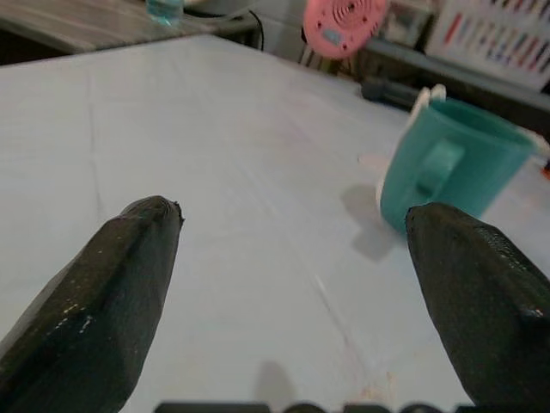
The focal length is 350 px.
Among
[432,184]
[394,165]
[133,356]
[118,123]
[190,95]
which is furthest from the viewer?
[190,95]

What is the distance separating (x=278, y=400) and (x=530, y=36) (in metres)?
0.70

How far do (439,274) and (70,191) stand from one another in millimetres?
217

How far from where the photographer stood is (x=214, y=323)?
168 mm

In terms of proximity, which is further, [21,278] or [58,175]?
[58,175]

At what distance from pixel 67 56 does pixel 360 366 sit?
525 mm

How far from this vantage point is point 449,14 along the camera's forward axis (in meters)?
0.59

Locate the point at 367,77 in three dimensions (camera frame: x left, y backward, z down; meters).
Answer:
(-0.156, -0.586, -0.206)

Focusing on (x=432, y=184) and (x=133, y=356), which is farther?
(x=432, y=184)

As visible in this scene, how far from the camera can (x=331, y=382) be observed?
0.16 meters

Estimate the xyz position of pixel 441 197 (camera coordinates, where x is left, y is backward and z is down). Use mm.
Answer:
(-111, -231, -2)

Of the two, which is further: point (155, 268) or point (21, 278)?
point (21, 278)

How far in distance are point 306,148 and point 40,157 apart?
9.21 inches

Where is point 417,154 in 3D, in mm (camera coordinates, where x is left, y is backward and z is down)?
(-96, -235, -31)

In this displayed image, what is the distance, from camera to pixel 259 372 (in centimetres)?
15.4

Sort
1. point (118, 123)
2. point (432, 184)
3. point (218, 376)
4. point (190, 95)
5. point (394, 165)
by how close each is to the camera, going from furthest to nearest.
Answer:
point (190, 95), point (118, 123), point (394, 165), point (432, 184), point (218, 376)

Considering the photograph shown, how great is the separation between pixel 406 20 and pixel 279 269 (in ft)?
2.04

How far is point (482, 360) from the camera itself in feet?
0.23

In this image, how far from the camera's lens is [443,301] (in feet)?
0.27

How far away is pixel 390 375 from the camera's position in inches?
6.69

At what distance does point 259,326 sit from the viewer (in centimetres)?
17.4

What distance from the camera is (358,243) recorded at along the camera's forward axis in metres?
0.25

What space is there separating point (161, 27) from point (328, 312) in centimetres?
64.2
